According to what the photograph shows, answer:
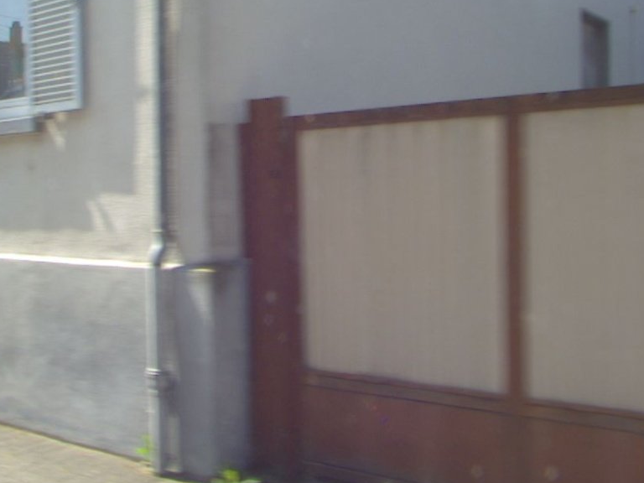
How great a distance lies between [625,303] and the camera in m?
3.48

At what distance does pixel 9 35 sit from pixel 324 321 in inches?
128

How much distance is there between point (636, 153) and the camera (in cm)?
343

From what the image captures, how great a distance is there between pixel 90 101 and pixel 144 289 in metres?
1.15

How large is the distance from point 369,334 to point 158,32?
6.16 feet

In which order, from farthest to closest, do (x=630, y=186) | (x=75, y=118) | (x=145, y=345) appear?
(x=75, y=118), (x=145, y=345), (x=630, y=186)

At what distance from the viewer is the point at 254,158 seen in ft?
14.2

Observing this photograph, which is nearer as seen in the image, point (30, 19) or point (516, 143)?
point (516, 143)

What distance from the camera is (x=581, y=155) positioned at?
3.54 m

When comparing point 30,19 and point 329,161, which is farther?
point 30,19

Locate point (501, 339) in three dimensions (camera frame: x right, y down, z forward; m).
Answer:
(0.78, 0.41, 3.75)

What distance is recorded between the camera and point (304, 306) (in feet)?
14.1

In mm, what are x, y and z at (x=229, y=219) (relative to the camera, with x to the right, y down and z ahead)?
(-502, -115, 4369)

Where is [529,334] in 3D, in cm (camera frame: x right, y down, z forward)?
(88, 38, 365)

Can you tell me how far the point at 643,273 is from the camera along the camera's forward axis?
344 cm

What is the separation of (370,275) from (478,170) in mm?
736

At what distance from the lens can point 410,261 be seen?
3.98 m

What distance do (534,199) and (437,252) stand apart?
19.9 inches

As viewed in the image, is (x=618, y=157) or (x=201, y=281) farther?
(x=201, y=281)

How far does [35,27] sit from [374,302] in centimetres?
266

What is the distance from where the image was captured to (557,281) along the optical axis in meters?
3.61

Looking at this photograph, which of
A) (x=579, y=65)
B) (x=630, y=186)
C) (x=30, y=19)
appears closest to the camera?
(x=630, y=186)

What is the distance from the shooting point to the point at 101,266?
4699 millimetres
